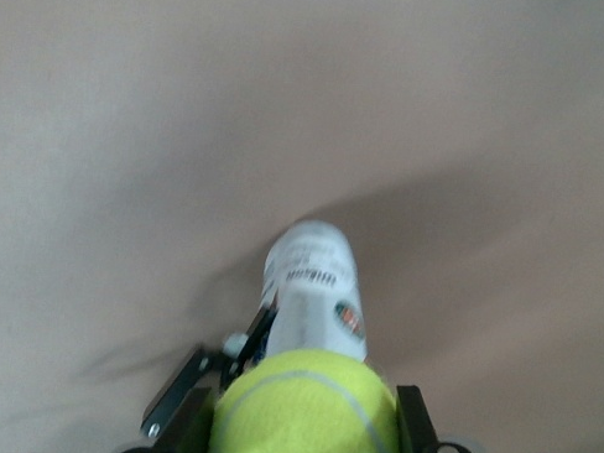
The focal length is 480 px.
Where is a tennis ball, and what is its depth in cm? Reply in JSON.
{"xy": [302, 440], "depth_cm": 12.1}
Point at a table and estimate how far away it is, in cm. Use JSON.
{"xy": [123, 118], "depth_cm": 36.4}
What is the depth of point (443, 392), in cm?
51.2
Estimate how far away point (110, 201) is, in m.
0.398
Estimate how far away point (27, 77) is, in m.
0.348
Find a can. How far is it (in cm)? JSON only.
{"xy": [314, 291], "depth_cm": 29.6}
